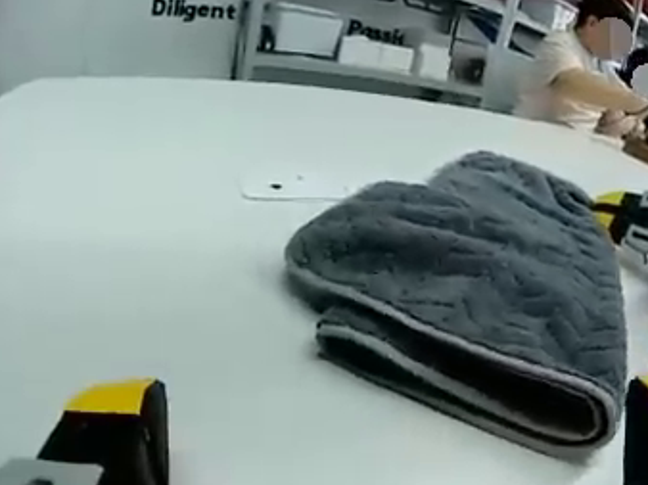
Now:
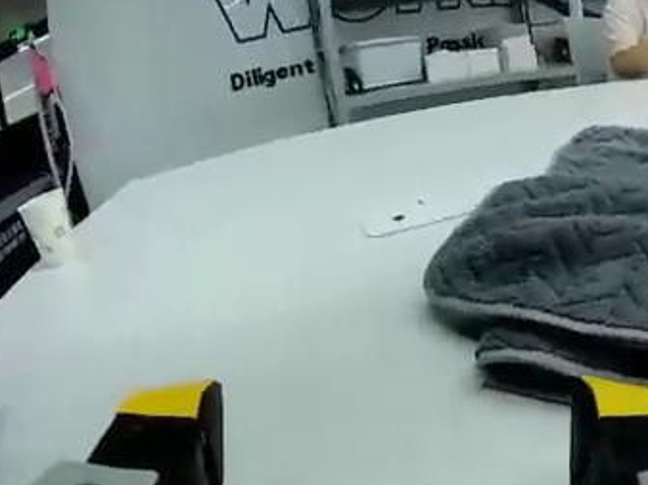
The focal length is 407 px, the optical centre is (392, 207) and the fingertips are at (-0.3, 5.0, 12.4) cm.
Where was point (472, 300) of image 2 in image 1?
[325, 277]
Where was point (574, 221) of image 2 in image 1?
[434, 232]
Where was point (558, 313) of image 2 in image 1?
[398, 307]
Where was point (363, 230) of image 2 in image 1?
[241, 190]
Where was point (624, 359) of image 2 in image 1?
[446, 362]
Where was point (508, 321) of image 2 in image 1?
[352, 304]
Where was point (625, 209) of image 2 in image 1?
[485, 236]
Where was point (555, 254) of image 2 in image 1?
[409, 256]
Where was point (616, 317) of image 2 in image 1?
[448, 324]
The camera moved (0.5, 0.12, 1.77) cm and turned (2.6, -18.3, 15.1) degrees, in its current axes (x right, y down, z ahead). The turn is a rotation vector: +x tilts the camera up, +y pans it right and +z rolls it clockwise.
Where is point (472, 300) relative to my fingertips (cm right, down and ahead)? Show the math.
Same point in image 1: (325, 277)
Lens distortion: small
Without the rotation = (325, 277) rotated by (-2.6, 18.3, -15.1) degrees = (478, 295)
Parallax in x = 478 − 472 = 6 px, too small to triangulate
Depth by eye ≈ 19.1 cm
Right of the camera ≈ 3.9 cm
Down from the camera ≈ 4.5 cm
Offset = (right, down, depth) − fingertips = (3.9, 4.5, 19.1) − (-0.3, 5.0, 12.4) = (4.2, -0.5, 6.7) cm
Between the fingers? no
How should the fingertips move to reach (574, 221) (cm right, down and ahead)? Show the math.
Same point in image 1: (434, 232)
Lens distortion: too large to triangulate
Depth by eye ≈ 20.3 cm
Right of the camera ≈ 9.8 cm
Down from the camera ≈ 0.8 cm
Offset = (right, down, depth) − fingertips = (9.8, 0.8, 20.3) − (-0.3, 5.0, 12.4) = (10.1, -4.2, 7.9) cm
Between the fingers? no
